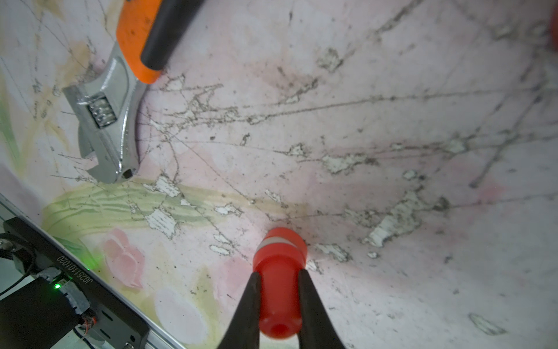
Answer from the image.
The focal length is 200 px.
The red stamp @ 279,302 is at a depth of 72 millimeters.
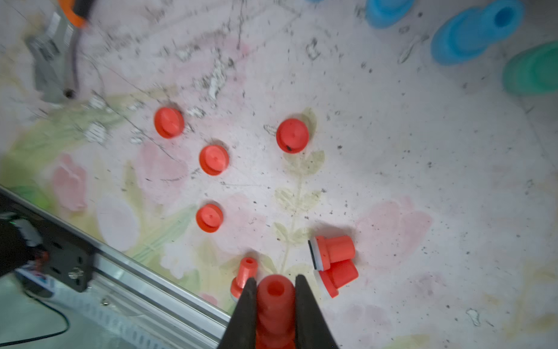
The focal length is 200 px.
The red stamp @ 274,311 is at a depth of 78 millimeters.
